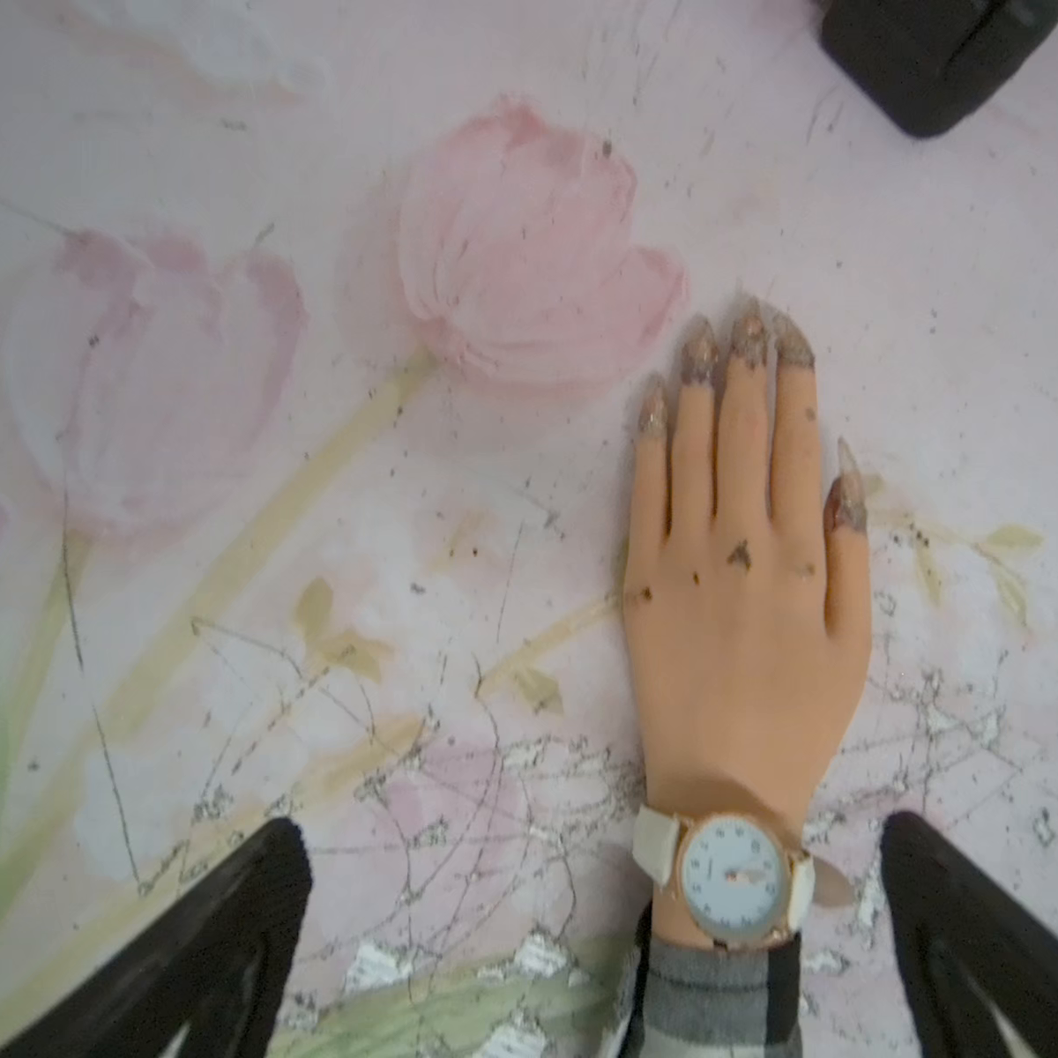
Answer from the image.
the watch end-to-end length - 50 millimetres.
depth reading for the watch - 173 millimetres.
